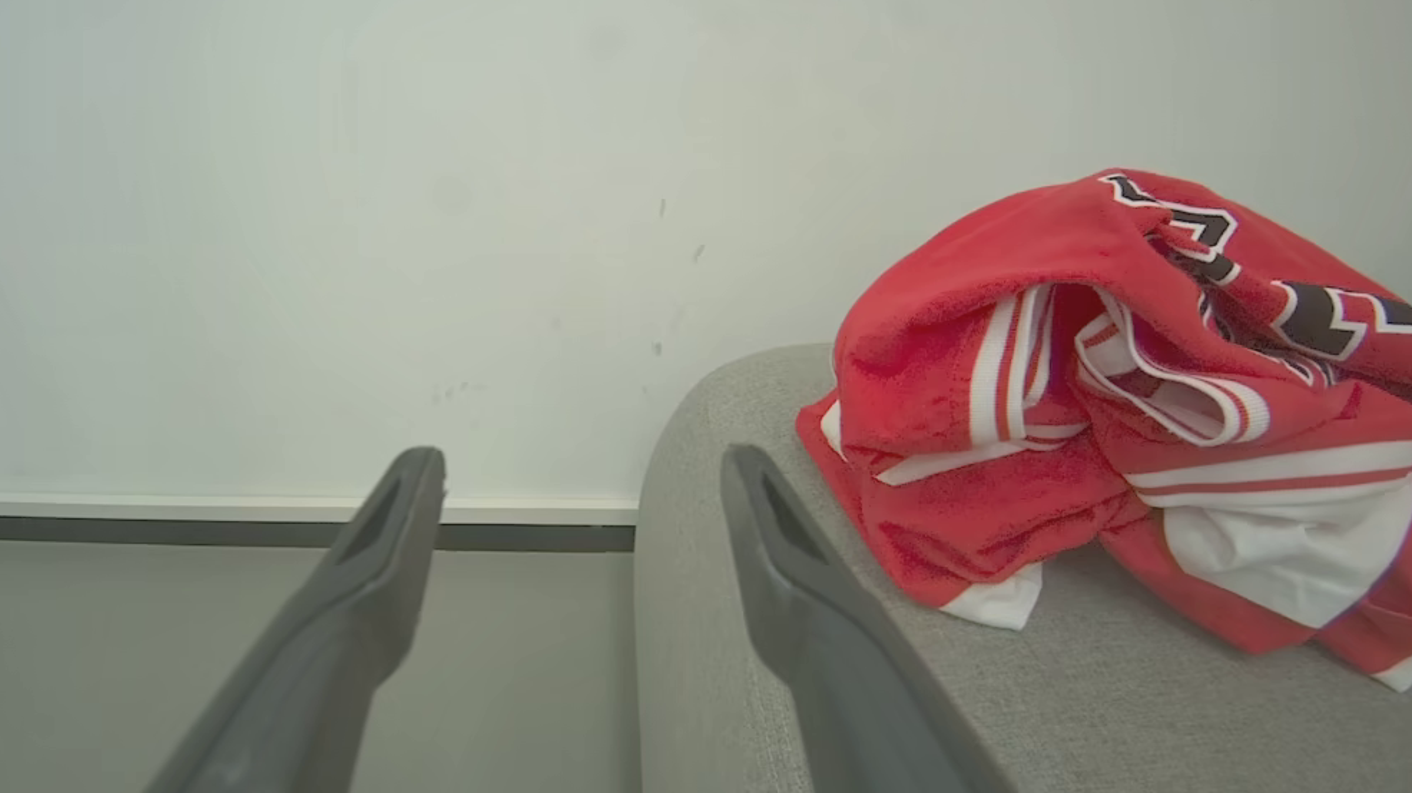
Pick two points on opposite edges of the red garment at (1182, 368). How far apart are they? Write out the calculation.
Physical span ~ 14.6 cm
Edge pixels: (1149, 588), (1210, 192)
Apparent span = sqrt((1210 - 1149)**2 + (588 - 192)**2) = 401 px
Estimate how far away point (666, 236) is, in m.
0.56
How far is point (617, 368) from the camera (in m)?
0.63
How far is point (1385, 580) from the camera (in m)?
0.22
